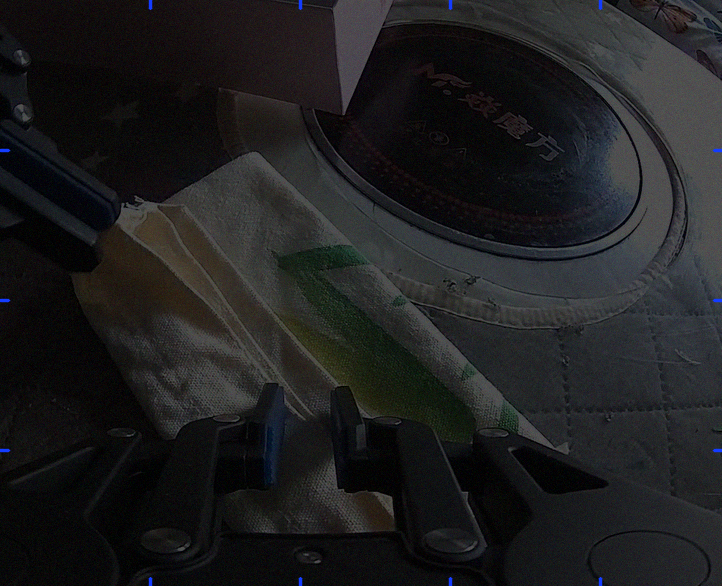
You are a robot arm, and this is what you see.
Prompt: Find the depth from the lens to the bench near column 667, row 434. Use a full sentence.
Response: The depth at the bench near column 667, row 434 is 18.2 centimetres.

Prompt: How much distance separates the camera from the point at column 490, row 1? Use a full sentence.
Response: The estimated depth of the point at column 490, row 1 from the camera is 38.8 centimetres.

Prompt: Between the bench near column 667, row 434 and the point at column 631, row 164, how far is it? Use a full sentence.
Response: The estimated distance from the bench near column 667, row 434 to the point at column 631, row 164 is 18.5 centimetres.

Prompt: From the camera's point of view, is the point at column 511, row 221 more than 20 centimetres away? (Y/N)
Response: Y

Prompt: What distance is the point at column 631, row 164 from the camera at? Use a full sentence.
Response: The depth of the point at column 631, row 164 is 28.3 centimetres.

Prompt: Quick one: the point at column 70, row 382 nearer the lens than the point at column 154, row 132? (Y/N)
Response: Y

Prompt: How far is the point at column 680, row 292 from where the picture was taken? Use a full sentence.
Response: Along the camera's viewing axis, the point at column 680, row 292 is 22.7 centimetres out.

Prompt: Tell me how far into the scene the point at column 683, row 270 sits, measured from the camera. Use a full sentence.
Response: The point at column 683, row 270 sits 23.6 centimetres from the camera.

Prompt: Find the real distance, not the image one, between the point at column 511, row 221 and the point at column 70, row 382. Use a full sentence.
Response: The distance of the point at column 511, row 221 from the point at column 70, row 382 is about 22.0 centimetres.

